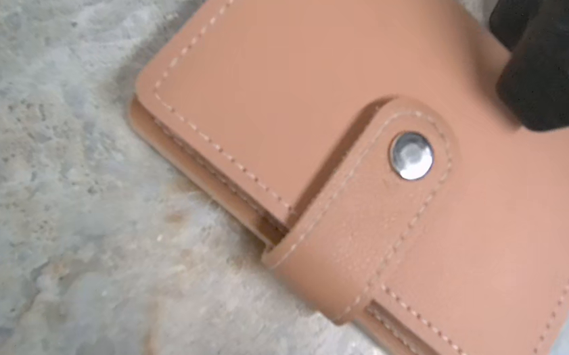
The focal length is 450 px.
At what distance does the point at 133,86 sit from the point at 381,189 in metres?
0.059

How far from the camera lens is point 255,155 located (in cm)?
9.7

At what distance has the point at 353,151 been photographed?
0.092 metres

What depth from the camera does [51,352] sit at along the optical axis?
94 mm

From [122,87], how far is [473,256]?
0.087 m

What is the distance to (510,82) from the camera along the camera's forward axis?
0.105 metres

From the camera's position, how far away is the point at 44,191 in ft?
0.324

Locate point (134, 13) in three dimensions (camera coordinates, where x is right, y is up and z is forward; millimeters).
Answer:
(-34, 36, 109)

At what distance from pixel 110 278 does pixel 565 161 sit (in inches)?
4.41

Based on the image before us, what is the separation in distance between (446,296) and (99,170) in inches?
3.11

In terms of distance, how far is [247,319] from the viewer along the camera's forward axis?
102mm

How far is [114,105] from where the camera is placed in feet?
0.343

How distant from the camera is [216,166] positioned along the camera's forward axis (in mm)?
97

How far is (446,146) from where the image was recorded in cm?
9.5

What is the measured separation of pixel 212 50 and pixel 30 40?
38mm

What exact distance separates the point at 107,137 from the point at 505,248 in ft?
0.308

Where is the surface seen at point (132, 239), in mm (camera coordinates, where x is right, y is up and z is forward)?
(-31, -12, 101)

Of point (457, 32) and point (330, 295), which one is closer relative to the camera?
point (330, 295)

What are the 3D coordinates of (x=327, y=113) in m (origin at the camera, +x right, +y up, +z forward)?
(0.010, 0.013, 0.101)
